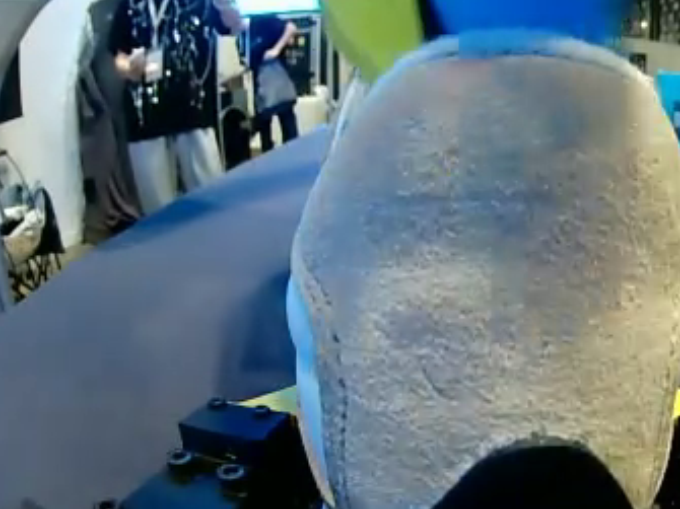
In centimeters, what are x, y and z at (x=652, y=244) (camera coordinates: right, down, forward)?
(4.2, -0.1, 4.7)

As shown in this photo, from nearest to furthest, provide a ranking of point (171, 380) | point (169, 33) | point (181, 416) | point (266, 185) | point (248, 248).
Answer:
point (181, 416)
point (171, 380)
point (248, 248)
point (266, 185)
point (169, 33)

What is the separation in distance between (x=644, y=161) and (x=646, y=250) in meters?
0.013

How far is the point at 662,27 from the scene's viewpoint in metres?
4.323

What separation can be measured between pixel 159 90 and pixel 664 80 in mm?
1508

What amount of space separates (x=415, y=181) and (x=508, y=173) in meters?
0.012

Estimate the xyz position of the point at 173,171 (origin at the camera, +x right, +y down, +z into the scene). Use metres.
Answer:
(-0.655, -0.292, 1.533)

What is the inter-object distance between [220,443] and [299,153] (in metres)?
0.620

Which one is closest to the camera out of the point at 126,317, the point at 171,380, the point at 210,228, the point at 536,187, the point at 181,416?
the point at 536,187

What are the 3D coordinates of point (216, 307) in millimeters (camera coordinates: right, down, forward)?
(-75, 31, 245)

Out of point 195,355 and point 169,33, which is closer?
point 195,355

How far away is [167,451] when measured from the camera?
0.145 metres

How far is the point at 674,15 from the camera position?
4.082 metres

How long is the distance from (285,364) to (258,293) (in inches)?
2.88

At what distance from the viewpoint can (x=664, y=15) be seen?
421.9 cm

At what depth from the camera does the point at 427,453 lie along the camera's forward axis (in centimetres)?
5.4

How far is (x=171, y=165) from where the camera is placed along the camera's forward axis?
1515 mm

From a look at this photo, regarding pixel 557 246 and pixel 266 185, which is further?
pixel 266 185

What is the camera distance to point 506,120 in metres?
0.049

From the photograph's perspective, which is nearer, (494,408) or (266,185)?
(494,408)

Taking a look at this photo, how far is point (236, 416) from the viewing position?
3.47 inches

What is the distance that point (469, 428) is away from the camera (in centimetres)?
5.2
